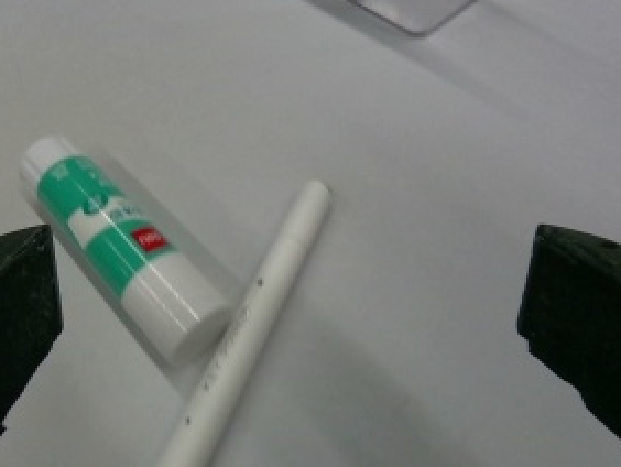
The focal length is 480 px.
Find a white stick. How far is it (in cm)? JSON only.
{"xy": [285, 258], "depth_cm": 17.2}
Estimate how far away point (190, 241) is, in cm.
18.1
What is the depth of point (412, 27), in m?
0.245
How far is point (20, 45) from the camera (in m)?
0.251
